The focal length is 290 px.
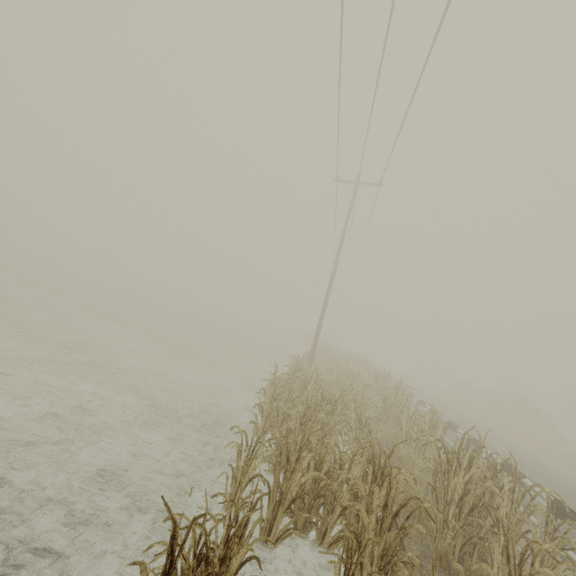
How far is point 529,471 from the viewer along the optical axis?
11430 mm

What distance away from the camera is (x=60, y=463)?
4469mm

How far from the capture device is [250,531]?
3.03 meters

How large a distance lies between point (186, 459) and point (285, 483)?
248 centimetres

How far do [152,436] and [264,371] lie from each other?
10.0 meters

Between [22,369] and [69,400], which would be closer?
[69,400]

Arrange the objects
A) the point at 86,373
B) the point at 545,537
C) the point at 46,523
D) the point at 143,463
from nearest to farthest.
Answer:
the point at 46,523 < the point at 545,537 < the point at 143,463 < the point at 86,373

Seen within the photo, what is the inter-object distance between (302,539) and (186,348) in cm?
1196

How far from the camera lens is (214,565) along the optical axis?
2.26m

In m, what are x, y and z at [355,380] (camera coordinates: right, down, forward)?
(2.71, 3.73, 11.66)

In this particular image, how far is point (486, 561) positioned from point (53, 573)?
19.4ft

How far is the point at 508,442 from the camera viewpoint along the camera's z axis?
56.4ft

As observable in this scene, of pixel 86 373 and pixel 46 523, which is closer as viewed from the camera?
pixel 46 523

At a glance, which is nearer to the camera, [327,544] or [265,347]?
[327,544]

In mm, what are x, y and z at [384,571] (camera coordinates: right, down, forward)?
(1090, 3199, 3244)

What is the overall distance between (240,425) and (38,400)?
15.1 feet

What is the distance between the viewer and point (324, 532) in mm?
4281

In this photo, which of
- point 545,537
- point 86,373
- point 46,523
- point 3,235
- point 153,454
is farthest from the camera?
point 3,235

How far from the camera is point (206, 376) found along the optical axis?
11.4 m

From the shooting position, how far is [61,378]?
7.20m

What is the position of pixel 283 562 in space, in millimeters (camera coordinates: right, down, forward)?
(-57, 3855, 4051)
